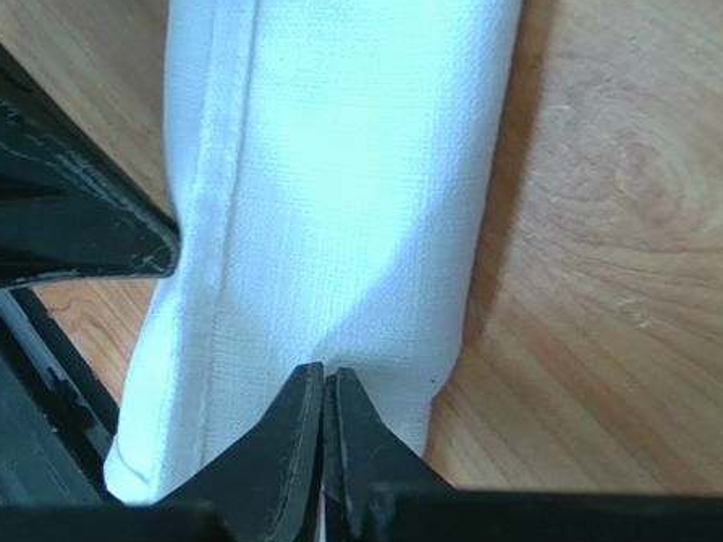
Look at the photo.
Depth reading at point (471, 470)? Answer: Around 16.3 centimetres.
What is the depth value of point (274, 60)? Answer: About 16.0 centimetres.
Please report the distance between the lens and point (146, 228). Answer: 17.7 centimetres from the camera.
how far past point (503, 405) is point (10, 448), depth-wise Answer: Roughly 12.8 centimetres farther from the camera.
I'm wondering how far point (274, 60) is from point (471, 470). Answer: About 10.5 centimetres.
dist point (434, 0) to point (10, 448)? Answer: About 25.1 centimetres, straight-line.
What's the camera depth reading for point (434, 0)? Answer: Approximately 14.1 centimetres.
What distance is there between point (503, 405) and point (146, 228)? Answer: I'd say 9.8 centimetres.
